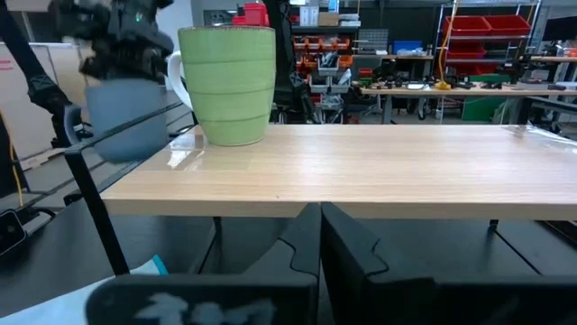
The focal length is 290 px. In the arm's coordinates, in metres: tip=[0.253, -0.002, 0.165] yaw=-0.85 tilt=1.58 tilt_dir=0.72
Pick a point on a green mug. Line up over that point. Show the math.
Green mug: at (225, 55)
Spot straight below the gripper: (315, 286)
Offset right in the image ≈ -0.064 m
Offset up in the image ≈ 0.167 m
Image right, in the arm's axes = (cos(yaw), sin(yaw)) = (cos(-0.85), sin(-0.85)) = (0.660, -0.751)
Image up, in the arm's axes = (-sin(yaw), cos(yaw)) = (0.751, 0.660)
Move = offset right · image right + offset up · image up = -0.064 · (0.660, -0.751) + 0.167 · (0.751, 0.660) = (0.083, 0.158) m
Target = tip + move = (0.253, -0.002) + (0.083, 0.158) = (0.336, 0.156) m
Length of the move = √(0.083² + 0.158²) = 0.178 m
Lined up to begin with (within 0.02 m)? 0.178 ≥ 0.02, so no
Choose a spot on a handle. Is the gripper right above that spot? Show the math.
Handle: at (175, 78)
Spot straight below the gripper: (315, 286)
Offset right in the image ≈ -0.132 m
Offset up in the image ≈ 0.228 m
Image right, in the arm's axes = (cos(yaw), sin(yaw)) = (cos(-0.85), sin(-0.85)) = (0.660, -0.751)
Image up, in the arm's axes = (-sin(yaw), cos(yaw)) = (0.751, 0.660)
Move = offset right · image right + offset up · image up = -0.132 · (0.660, -0.751) + 0.228 · (0.751, 0.660) = (0.084, 0.250) m
Target = tip + move = (0.253, -0.002) + (0.084, 0.250) = (0.337, 0.248) m
Length of the move = √(0.084² + 0.250²) = 0.264 m
Lined up (within 0.02 m)? 0.264 ≥ 0.02, so no
